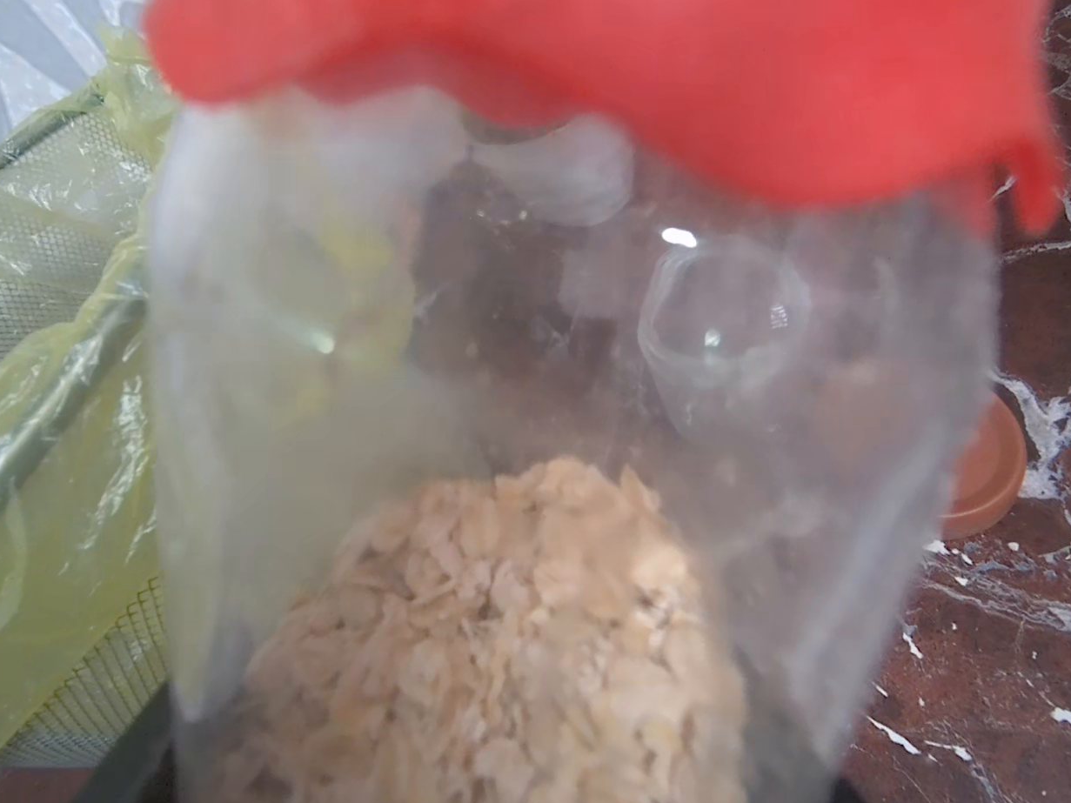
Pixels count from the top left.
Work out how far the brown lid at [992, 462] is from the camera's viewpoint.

about 27.5 centimetres

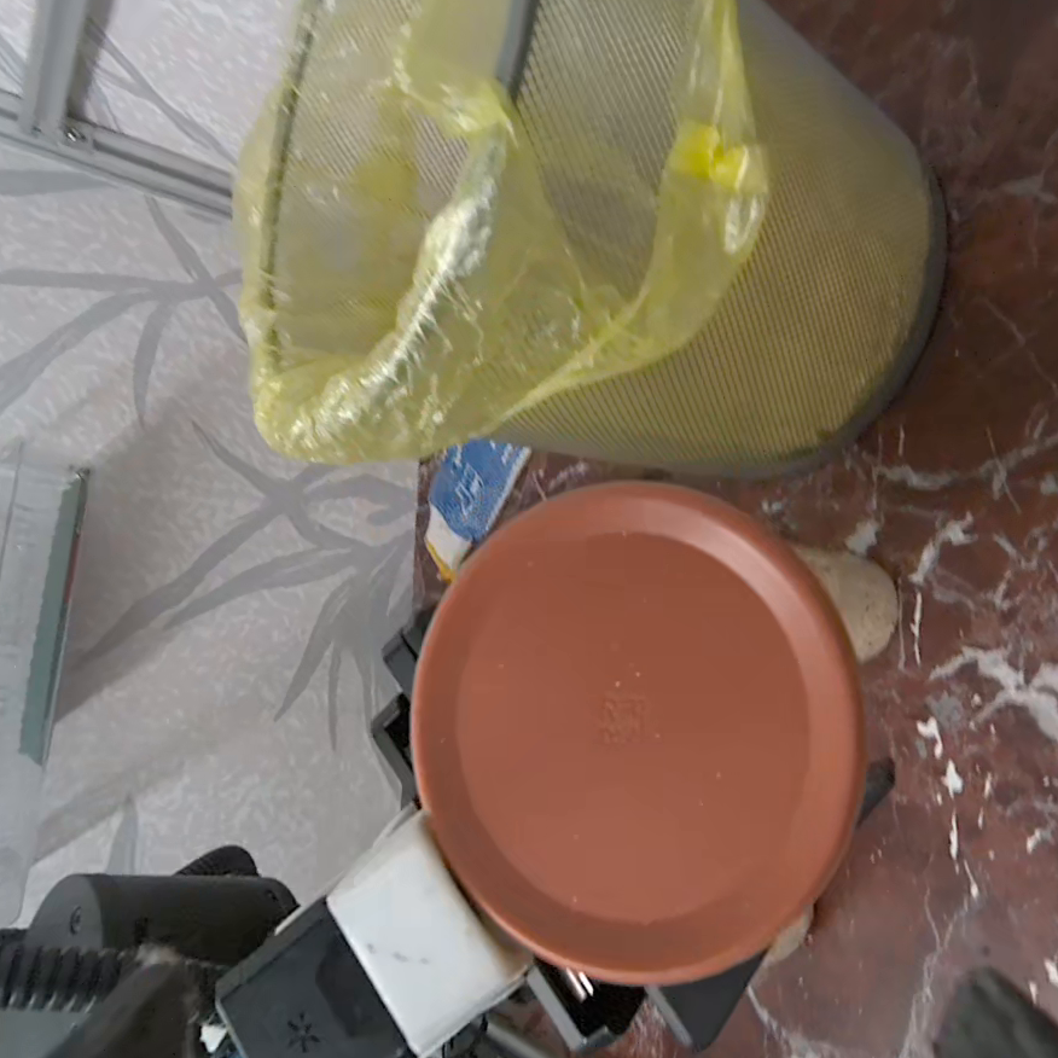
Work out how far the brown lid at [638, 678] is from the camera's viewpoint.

about 14.2 centimetres

